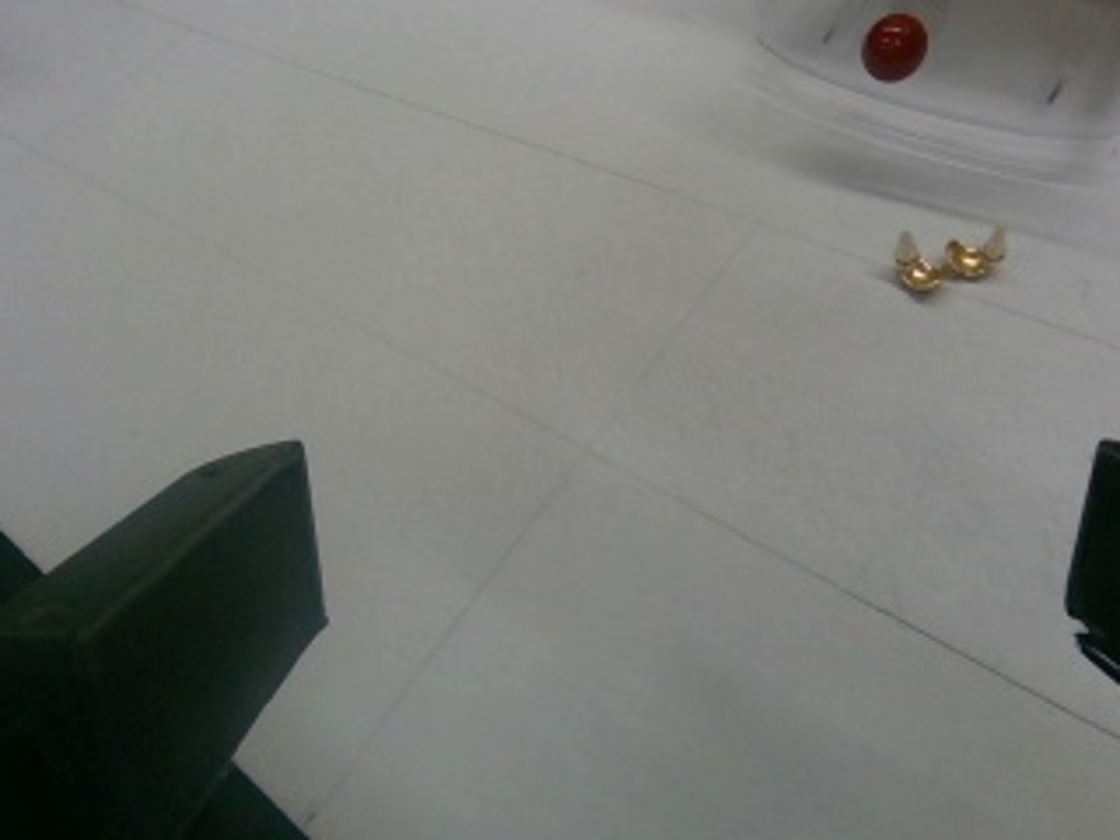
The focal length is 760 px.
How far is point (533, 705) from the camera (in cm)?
17.2
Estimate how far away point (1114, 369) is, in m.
0.19
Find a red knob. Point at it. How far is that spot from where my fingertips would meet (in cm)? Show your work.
Where the fingertips would meet: pixel (681, 463), depth ~ 11.2 cm
Red knob: pixel (897, 43), depth ~ 20.3 cm
Ahead = object depth - fingertip depth = 20.3 - 11.2 = 9.1 cm
Right of the fingertips ~ 6.5 cm
Down from the fingertips ~ -10.7 cm
Total distance = sqrt(ahead**2 + right**2 + down**2) = sqrt(9.1**2 + 6.5**2 + (-10.7)**2) = 15.5 cm
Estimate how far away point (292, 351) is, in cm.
24.0
